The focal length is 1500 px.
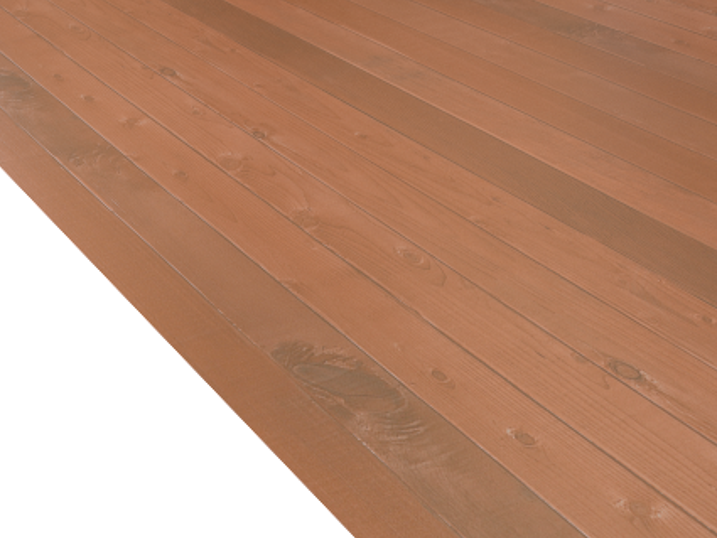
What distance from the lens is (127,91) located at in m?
5.25

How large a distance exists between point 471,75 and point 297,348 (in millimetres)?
1924

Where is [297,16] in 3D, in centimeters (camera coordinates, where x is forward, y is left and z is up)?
(594, 24, 101)

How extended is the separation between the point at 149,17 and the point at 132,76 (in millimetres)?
757

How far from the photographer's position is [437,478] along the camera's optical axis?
9.77 ft

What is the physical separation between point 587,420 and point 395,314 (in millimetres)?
651

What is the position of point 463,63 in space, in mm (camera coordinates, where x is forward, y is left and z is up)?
(5253, -370, 728)

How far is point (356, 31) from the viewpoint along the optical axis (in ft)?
18.7

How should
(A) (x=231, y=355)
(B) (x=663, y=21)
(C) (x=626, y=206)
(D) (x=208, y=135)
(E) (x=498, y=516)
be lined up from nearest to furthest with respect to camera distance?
(E) (x=498, y=516)
(A) (x=231, y=355)
(C) (x=626, y=206)
(D) (x=208, y=135)
(B) (x=663, y=21)

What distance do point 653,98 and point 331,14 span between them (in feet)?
5.34

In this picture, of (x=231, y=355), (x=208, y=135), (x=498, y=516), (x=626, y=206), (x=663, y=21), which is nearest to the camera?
(x=498, y=516)

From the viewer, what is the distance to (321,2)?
6.10m

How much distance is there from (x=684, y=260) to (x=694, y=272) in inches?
2.7

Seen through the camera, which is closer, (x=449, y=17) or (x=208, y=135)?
(x=208, y=135)

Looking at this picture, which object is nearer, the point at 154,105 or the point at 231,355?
the point at 231,355

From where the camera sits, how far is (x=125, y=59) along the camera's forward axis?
5581 millimetres

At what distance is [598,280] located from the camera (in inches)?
145

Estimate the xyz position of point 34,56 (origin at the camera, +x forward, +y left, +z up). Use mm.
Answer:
(5706, 1237, 812)

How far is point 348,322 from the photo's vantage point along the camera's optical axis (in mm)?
3582

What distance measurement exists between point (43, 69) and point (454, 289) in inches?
96.6

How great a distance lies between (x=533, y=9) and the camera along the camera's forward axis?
5789 mm

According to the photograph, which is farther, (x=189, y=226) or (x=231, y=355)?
(x=189, y=226)

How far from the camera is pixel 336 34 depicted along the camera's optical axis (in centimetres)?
568
